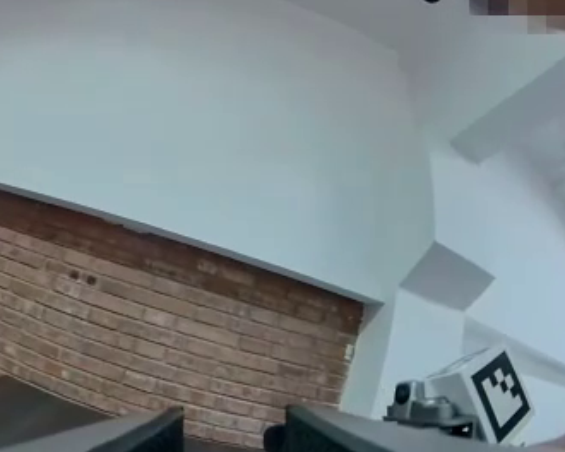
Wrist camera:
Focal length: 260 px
quick check: the spot at 279,101 or the spot at 115,192 closer to cam? Tell me briefly. The spot at 115,192, it seems.
camera to the spot at 38,425 distance pls
Answer in a sentence. It's 0.360m away.
Camera-wise, the spot at 432,113 or the spot at 394,375, which is closer? Tell me briefly. The spot at 394,375, it seems.
How far is the spot at 103,67 from me, looking through this camera? Tell me briefly. Somewhere near 0.912m.
Estimate the distance between the camera and the spot at 59,228. Answer in a sentence. It's about 0.759m away.
If you stretched a string from the spot at 115,192 straight to the spot at 103,67, how long would it be? Tell me briefly. Around 0.650m, point to point.
